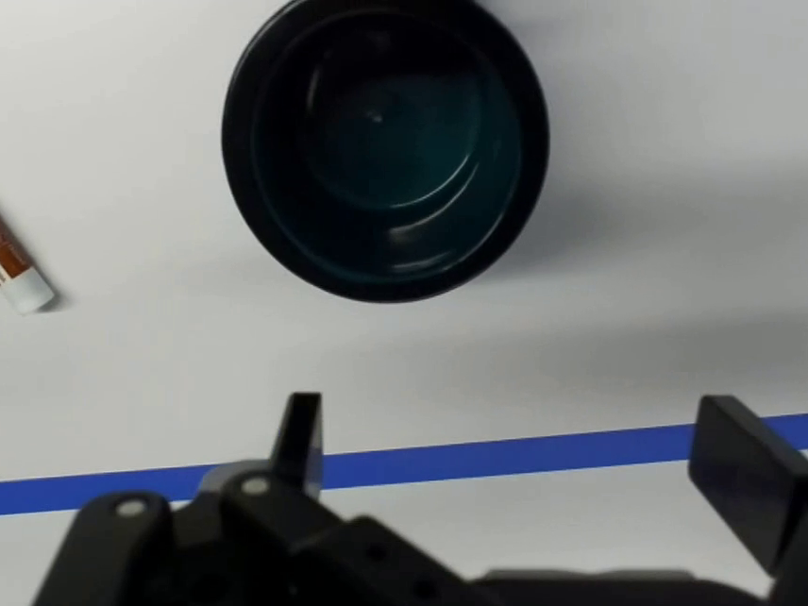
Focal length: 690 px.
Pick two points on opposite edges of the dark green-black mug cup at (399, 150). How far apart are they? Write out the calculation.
True span ≈ 10.4 cm
Opposite edges: (223, 150), (547, 150)
Apparent span = 547 − 223 = 324 px
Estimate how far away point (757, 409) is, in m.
0.365
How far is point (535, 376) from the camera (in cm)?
35.6
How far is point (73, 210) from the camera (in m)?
0.317
